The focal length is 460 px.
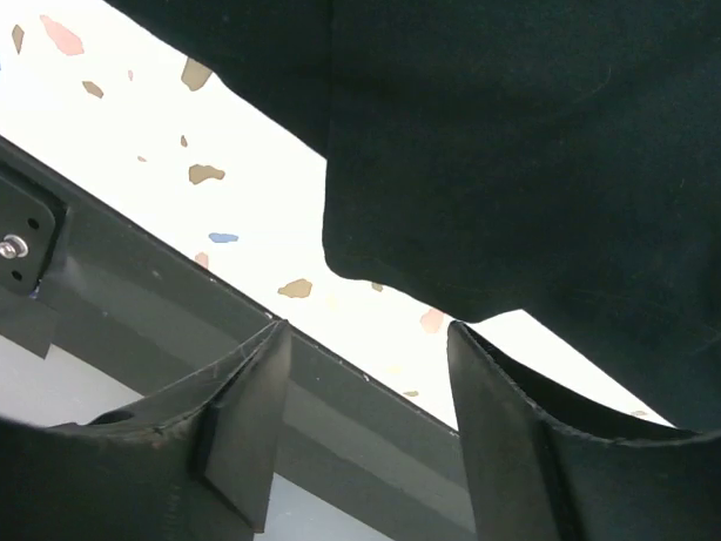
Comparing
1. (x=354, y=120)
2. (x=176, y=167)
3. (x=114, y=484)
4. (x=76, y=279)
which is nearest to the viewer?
(x=114, y=484)

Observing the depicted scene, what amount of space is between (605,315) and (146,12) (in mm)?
243

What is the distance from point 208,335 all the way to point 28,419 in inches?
7.17

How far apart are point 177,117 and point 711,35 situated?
0.213 meters

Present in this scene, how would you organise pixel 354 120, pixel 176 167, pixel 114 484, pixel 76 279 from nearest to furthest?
pixel 114 484, pixel 354 120, pixel 176 167, pixel 76 279

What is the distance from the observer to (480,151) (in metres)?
0.191

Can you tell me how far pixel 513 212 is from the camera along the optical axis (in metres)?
0.202

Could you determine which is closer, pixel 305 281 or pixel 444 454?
pixel 305 281

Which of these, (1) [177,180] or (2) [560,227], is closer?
(2) [560,227]

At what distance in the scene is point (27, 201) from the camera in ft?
0.776

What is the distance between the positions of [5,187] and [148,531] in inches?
9.50

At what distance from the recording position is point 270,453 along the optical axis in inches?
4.77

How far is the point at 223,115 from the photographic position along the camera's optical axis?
8.18 inches

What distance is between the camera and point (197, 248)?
0.800ft

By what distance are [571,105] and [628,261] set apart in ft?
0.252

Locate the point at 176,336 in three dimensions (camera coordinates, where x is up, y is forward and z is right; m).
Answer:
(-0.039, 0.273, -0.108)

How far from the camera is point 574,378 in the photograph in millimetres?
243

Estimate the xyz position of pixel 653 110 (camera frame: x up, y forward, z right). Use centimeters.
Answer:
(6.1, 17.2, 11.2)

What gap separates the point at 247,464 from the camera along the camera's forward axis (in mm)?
99

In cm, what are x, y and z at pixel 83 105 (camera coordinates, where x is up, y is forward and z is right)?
(7.7, 21.7, -12.8)

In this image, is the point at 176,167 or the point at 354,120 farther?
the point at 176,167

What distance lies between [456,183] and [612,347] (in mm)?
118

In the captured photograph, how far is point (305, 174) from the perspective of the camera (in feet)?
0.703
